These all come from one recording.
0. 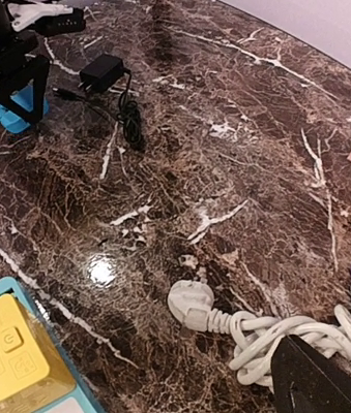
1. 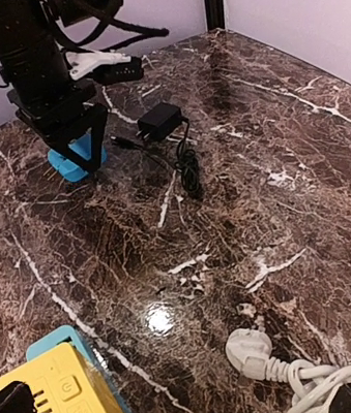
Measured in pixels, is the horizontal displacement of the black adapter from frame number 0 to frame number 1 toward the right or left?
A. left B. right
B
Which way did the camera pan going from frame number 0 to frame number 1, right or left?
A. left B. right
A
